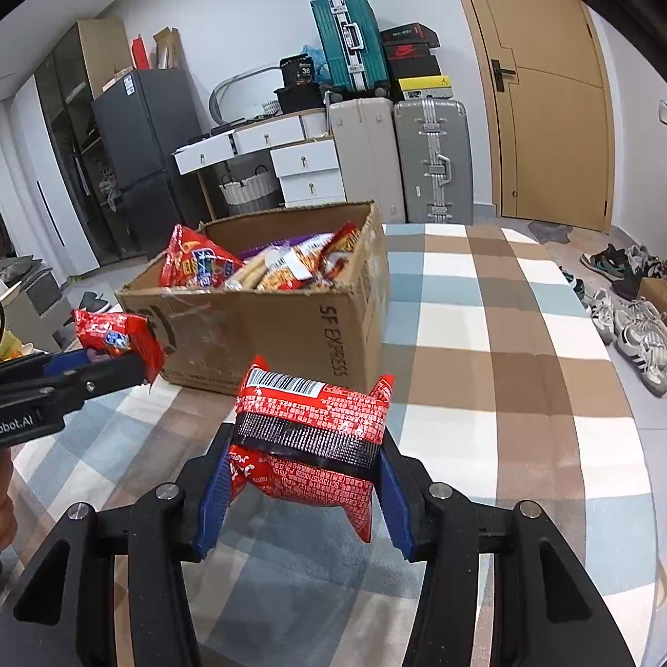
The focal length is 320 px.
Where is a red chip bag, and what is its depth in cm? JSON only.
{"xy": [195, 260], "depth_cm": 26.3}
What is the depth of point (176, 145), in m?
1.634
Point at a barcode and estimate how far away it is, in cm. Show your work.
Pixel: (260, 378)
Endpoints: (249, 376), (321, 389)
Span in pixels = sqrt((321 - 249)**2 + (389 - 376)**2) = 73 px
Physical span ~ 2.7 cm
Depth = focal length * physical span / span in pixels = 320 * 2.7 / 73 = 11.8 cm
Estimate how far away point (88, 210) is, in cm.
215.0
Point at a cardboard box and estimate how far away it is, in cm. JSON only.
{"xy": [326, 336], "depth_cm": 16.8}
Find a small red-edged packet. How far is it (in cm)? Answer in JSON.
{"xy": [306, 440], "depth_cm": 9.9}
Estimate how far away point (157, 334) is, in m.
0.228
